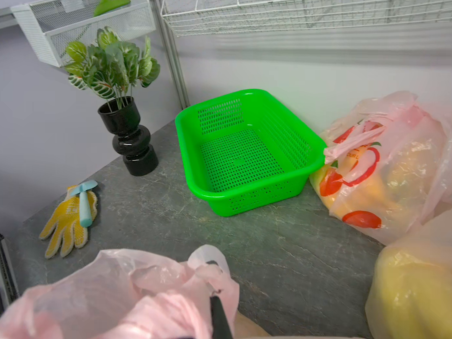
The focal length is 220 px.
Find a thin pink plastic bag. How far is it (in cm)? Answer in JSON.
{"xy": [399, 144], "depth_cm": 31.9}
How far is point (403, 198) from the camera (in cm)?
30.5
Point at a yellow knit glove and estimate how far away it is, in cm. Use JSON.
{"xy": [69, 232], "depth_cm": 51.2}
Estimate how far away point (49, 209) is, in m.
0.60
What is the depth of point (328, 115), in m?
0.55
